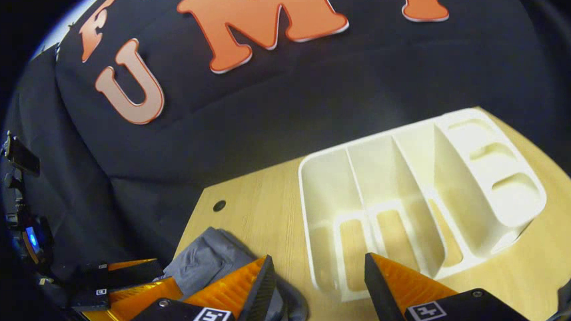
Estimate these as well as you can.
Looking at this photo, what's the depth of the schoolbag at (204, 254)? I need it in cm.
Answer: 43.5 cm.
What's the length of the vector from the spot at (442, 107) to the schoolbag at (204, 254)? I need it in cm.
Answer: 82.8 cm.
Depth comparison between the spot at (212, 36) and the spot at (380, 99): which is farther?
Answer: The spot at (380, 99).
